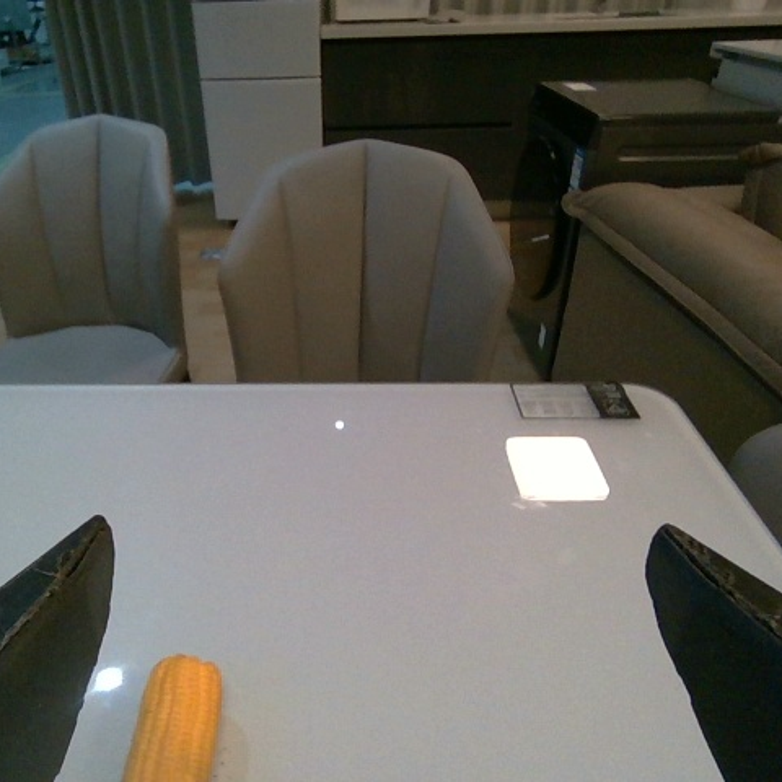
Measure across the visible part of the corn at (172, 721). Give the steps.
Actual size ≈ 4.9 cm
Opposite edges: (139, 714), (219, 732)
Size in the image = √((219 − 139)² + (732 − 714)²) = 82 px
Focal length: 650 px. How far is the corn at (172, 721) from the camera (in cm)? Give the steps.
Distance from the camera = focal length × actual size ÷ size in the image = 650 × 4.9 ÷ 82 = 38.8 cm
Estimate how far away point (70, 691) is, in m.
0.086
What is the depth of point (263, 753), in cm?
41.4
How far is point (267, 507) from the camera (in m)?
0.640
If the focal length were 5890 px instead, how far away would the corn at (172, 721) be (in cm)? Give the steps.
Distance from the camera = focal length × actual size ÷ size in the image = 5890 × 4.9 ÷ 82 = 352.0 cm
